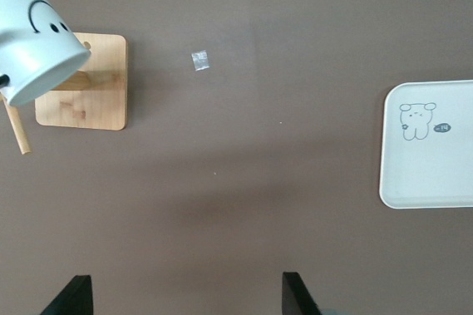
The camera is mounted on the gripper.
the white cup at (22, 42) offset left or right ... 0.147 m to the left
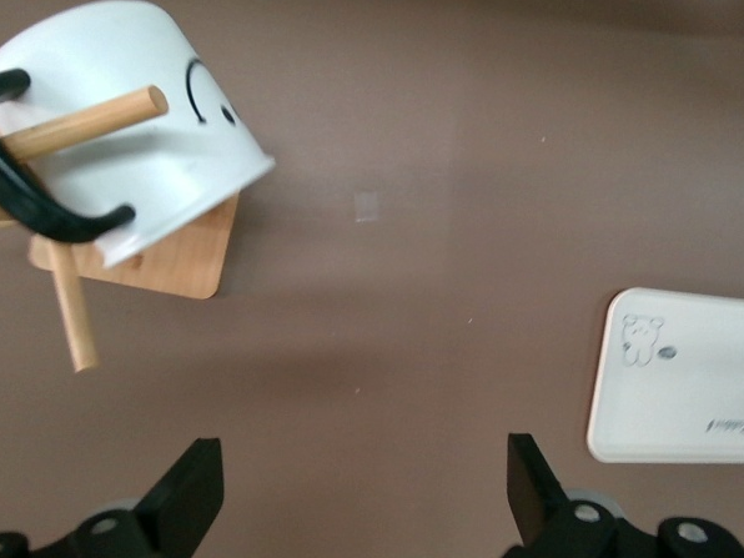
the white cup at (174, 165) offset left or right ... 0.080 m to the left
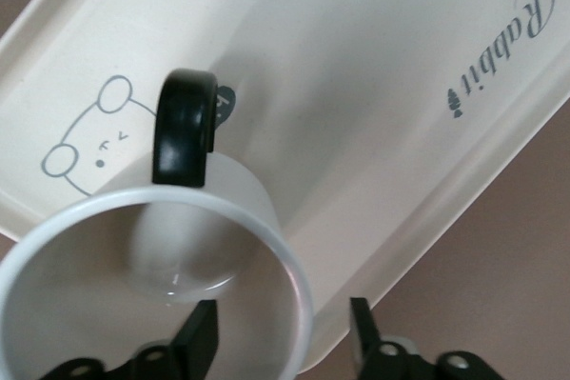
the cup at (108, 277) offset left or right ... 0.083 m to the left
